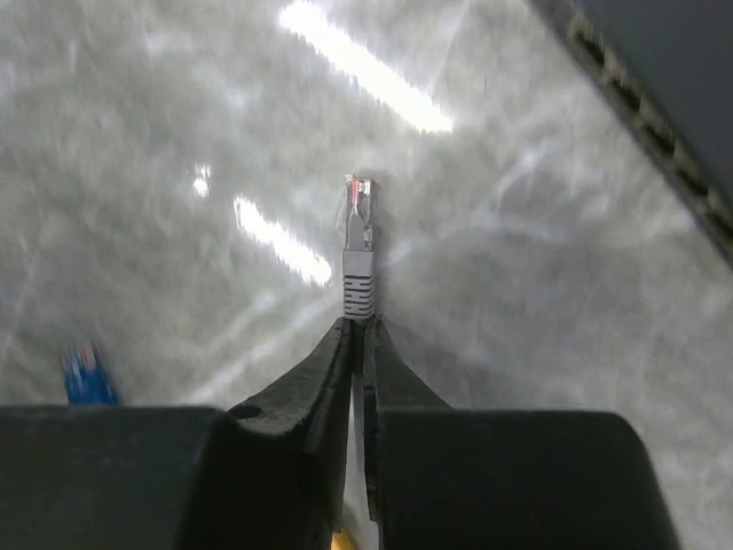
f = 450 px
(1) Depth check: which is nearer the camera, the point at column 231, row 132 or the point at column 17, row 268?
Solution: point at column 231, row 132
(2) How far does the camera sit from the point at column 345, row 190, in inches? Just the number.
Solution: 5.6
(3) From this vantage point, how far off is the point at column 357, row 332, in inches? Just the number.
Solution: 5.3
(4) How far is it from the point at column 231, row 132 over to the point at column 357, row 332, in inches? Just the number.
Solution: 3.0
